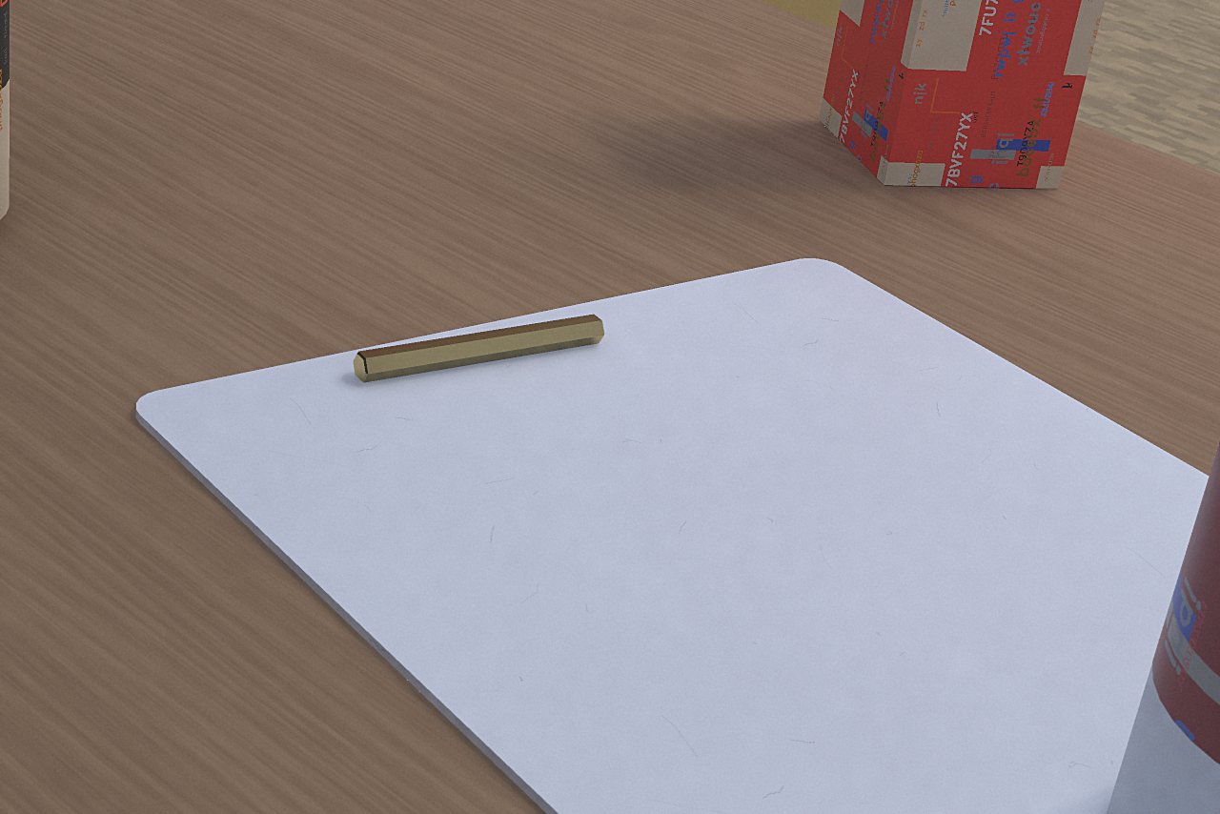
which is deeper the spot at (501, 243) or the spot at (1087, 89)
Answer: the spot at (1087, 89)
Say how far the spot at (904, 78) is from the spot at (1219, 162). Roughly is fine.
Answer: 315 centimetres
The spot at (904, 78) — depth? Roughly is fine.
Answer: 75 centimetres
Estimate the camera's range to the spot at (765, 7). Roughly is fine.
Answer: 95 centimetres
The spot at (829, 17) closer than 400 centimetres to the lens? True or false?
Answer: true
